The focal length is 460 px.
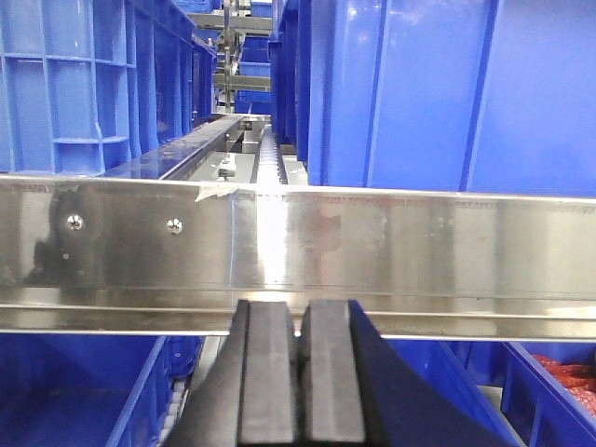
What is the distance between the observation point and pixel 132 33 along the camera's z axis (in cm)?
37.4

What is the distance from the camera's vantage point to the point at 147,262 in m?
0.277

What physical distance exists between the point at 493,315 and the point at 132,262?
0.754 ft

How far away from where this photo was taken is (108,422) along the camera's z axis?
0.874m

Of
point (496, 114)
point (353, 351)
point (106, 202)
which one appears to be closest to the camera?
point (353, 351)

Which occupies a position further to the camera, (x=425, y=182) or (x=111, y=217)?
(x=425, y=182)

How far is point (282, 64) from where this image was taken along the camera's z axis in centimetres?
73.1

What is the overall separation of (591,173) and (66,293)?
1.129 ft

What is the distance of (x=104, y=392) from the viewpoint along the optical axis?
91.6 centimetres

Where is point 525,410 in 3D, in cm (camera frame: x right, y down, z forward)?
(42.3, 37.4, 86.0)

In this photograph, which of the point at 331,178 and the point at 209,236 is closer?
the point at 209,236

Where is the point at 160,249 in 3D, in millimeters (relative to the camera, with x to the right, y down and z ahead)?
(-80, 25, 275)

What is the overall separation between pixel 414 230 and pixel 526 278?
0.267 ft

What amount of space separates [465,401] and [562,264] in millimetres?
632

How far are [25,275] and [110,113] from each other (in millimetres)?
134

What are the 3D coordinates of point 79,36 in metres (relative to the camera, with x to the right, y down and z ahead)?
(-0.143, -0.113, 0.309)

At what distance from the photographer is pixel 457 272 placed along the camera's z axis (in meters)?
0.292

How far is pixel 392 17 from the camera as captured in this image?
27.5cm

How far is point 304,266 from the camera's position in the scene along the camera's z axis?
28.3 cm

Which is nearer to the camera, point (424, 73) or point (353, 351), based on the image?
point (353, 351)

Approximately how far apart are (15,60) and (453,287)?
32.0 centimetres

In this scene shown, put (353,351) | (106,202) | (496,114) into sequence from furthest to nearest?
1. (496,114)
2. (106,202)
3. (353,351)

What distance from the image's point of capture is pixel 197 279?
281 mm
